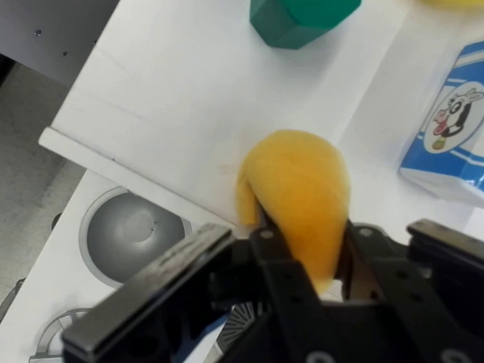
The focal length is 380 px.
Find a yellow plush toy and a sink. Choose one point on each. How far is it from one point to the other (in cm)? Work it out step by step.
Yellow plush toy: pixel (301, 173), depth ≈ 14.9 cm
Sink: pixel (129, 245), depth ≈ 60.3 cm
Difference across the image ≈ 22.0 cm
Depth difference = 60.3 - 14.9 = 45.4 cm
Straight-line distance = √(difference across the image² + depth difference²) = √(22.0² + 45.4²) = 50.4 cm
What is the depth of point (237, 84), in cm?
18.5
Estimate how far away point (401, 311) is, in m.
0.085
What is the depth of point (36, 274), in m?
0.552
